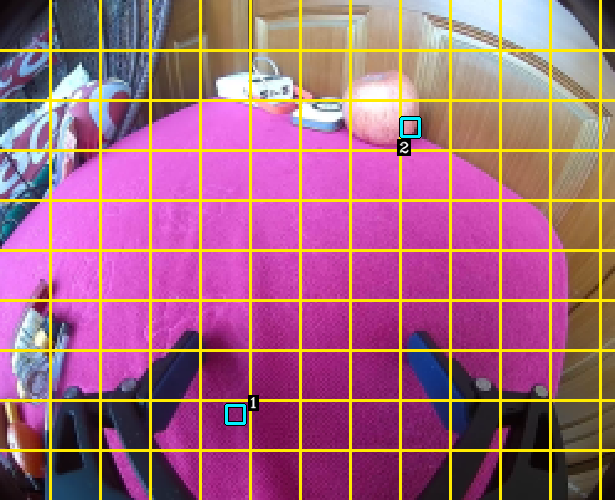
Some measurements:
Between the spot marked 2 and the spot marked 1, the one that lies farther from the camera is the spot marked 2.
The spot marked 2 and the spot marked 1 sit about 27 centimetres from each other.
